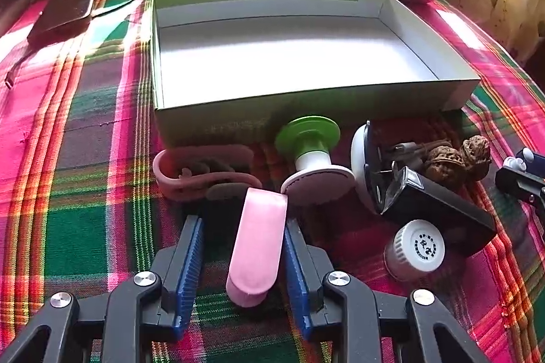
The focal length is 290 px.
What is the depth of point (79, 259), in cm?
11.4
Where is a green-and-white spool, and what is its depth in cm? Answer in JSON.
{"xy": [310, 152], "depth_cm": 12.6}
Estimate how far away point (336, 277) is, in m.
0.078
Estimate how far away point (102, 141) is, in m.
0.157
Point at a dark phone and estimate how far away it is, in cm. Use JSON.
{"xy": [62, 15], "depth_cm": 24.0}
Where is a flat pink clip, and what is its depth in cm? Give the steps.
Position in the image: (257, 245)
Opposite edges: (234, 244), (280, 255)
Span in pixels = sqrt((280 - 234)^2 + (255 - 244)^2) = 47 px
Physical span ≈ 1.8 cm
Depth = focal length * physical span / span in pixels = 290 * 1.8 / 47 = 11.1 cm
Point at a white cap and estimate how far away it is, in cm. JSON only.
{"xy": [419, 249], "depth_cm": 10.3}
